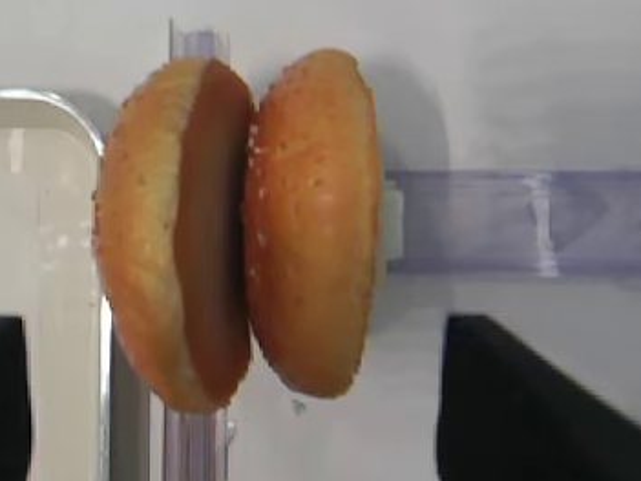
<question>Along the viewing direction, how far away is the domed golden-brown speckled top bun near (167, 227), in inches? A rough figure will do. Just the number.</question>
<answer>8</answer>
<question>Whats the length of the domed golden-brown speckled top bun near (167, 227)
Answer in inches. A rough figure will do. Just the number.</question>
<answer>3</answer>
